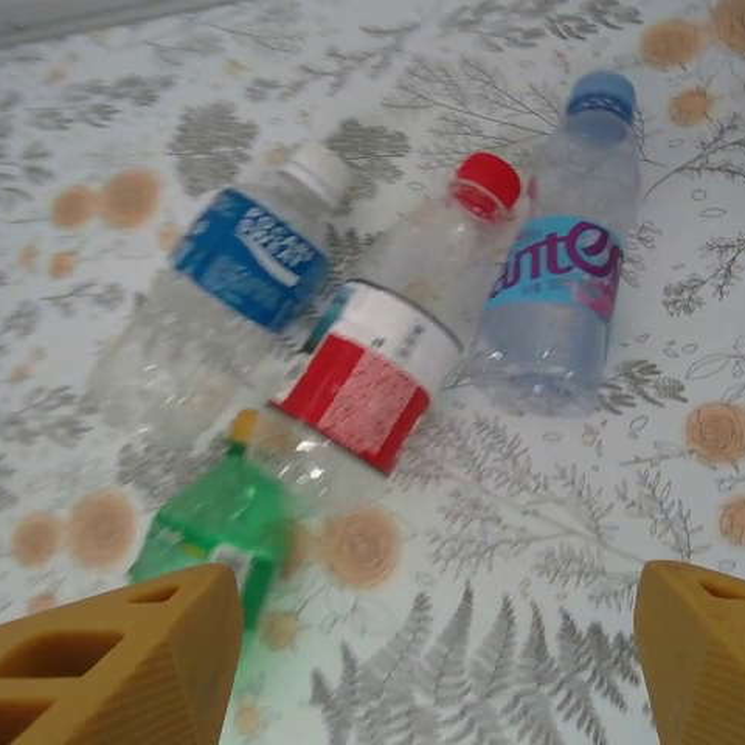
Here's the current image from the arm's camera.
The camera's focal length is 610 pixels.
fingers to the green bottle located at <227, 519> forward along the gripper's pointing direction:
13.9 centimetres
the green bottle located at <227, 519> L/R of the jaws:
left
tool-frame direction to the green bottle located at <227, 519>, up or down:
down
